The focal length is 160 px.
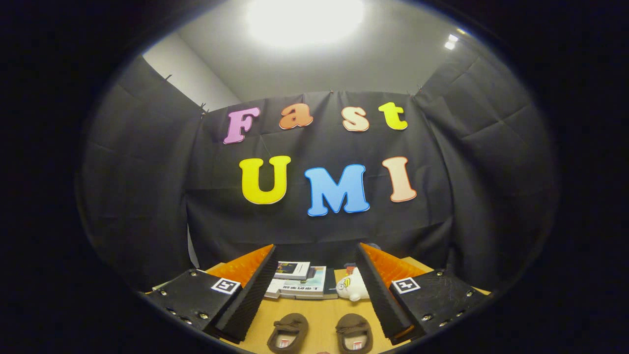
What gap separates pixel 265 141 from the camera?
993mm

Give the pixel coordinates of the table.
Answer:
(319, 314)

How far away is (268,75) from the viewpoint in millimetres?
1695

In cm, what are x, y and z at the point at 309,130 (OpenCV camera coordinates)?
(-6.3, -39.6, 99.1)

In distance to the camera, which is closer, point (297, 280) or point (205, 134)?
point (297, 280)

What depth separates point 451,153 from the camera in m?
0.75

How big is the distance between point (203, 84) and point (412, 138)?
2.29m

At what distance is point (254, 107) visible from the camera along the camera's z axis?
105.7cm

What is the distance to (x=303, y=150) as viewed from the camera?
3.166 ft

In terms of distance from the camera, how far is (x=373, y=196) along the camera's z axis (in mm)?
878

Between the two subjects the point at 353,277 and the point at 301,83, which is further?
the point at 301,83

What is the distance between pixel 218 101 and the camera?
1539mm

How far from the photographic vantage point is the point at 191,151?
94.1cm

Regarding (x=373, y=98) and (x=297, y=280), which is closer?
(x=297, y=280)

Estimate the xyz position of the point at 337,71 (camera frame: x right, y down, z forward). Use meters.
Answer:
(0.247, -1.740, 1.659)

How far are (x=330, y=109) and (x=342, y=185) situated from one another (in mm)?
619

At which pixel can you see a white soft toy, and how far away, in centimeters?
(353, 288), 42.2 centimeters

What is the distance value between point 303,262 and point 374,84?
251.6 cm

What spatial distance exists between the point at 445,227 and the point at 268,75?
2708mm
